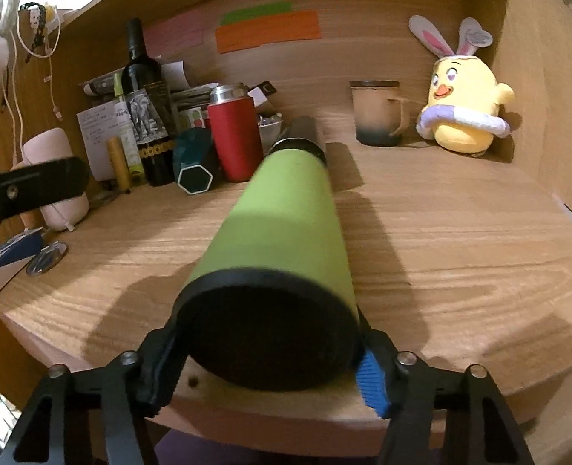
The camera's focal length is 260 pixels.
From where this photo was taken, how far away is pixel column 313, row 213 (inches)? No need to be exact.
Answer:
5 inches
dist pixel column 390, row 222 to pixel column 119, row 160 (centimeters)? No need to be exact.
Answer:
44 centimeters
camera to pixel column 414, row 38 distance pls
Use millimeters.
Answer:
364 millimeters
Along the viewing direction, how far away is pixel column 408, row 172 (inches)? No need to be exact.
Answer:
12 inches
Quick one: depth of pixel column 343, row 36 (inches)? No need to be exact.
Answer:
15 inches
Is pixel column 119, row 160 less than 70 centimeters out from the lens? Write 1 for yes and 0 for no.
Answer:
1
